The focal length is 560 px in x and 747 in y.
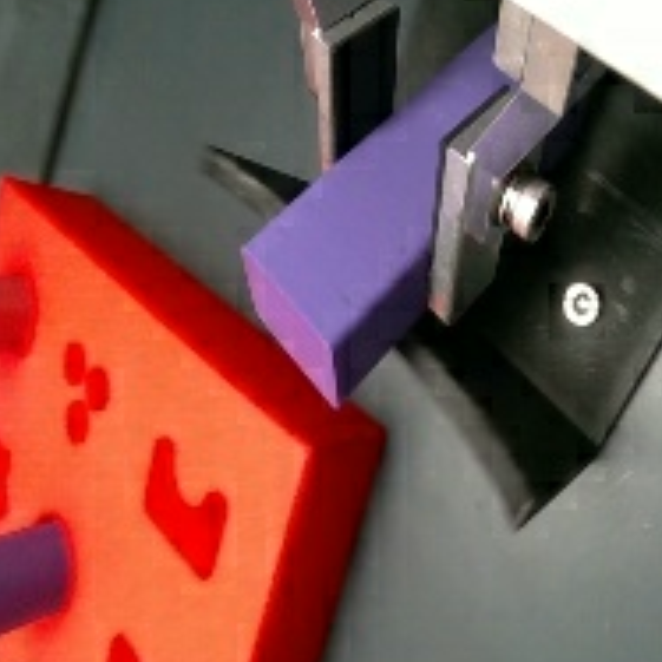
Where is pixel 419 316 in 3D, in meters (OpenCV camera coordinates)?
(0.025, -0.003, 0.156)

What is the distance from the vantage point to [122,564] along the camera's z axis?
236 millimetres

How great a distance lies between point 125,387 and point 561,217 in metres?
0.176

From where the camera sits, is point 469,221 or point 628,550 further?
point 628,550

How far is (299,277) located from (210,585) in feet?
0.349

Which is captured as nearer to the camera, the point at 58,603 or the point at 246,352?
the point at 246,352

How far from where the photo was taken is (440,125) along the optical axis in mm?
166

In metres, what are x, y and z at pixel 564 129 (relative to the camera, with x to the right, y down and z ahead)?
(0.074, -0.048, 0.170)

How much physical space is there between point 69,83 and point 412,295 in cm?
28.9

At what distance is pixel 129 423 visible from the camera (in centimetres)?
23.4

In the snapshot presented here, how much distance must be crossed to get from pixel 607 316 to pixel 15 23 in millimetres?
342

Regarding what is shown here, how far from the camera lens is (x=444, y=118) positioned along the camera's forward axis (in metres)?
0.168

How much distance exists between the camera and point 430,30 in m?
0.200

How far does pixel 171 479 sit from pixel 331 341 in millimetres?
127

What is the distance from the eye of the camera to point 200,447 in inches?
8.17

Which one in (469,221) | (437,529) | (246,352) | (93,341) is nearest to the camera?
(469,221)

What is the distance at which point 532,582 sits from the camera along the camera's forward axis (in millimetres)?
182

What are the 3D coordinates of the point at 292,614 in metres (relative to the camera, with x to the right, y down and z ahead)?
(-0.014, 0.078, 0.203)

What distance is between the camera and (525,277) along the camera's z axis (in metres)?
0.178

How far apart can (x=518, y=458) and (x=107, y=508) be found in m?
0.186

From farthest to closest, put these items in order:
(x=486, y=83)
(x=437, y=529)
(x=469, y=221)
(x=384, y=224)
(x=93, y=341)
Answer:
(x=93, y=341) → (x=437, y=529) → (x=486, y=83) → (x=384, y=224) → (x=469, y=221)

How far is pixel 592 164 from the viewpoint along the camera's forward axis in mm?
166

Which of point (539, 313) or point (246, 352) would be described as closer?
point (539, 313)
